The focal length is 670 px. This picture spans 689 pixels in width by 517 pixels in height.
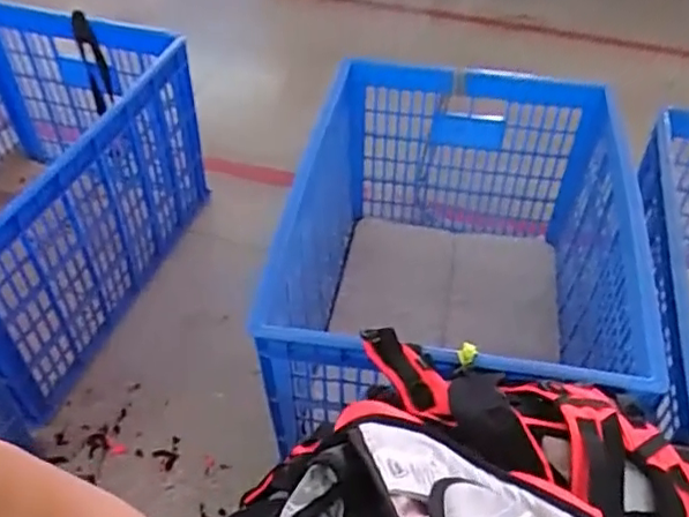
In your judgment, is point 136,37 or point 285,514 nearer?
point 285,514

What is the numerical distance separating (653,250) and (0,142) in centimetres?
158.9

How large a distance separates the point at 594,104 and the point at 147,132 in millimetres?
999

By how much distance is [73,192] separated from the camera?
1.371m

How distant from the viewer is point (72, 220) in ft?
4.283

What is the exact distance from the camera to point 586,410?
2.609 ft

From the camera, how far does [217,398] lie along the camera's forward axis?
57.67 inches

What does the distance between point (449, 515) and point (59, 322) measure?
1.129 metres

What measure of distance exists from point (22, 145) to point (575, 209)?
1431 mm

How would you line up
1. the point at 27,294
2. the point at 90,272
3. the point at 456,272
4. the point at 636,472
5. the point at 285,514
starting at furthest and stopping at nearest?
the point at 456,272 → the point at 90,272 → the point at 27,294 → the point at 636,472 → the point at 285,514

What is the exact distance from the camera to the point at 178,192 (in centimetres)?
172.5

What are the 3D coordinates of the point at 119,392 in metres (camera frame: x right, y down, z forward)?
(-0.464, 0.278, 1.407)

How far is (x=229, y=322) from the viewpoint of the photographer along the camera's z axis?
5.075 feet

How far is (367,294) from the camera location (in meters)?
1.576

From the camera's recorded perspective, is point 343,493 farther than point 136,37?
No

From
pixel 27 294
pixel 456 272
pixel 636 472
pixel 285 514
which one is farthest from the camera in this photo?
pixel 456 272

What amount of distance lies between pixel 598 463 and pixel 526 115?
0.895m

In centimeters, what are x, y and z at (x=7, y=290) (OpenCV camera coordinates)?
(-59.9, 5.7, 122.1)

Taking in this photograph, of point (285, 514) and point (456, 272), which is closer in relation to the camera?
point (285, 514)

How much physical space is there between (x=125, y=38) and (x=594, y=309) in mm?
1195

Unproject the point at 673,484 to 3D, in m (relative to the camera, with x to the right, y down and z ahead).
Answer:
(0.386, 0.265, 0.771)

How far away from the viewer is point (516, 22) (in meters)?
2.336

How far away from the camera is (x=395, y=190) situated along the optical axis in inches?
67.18
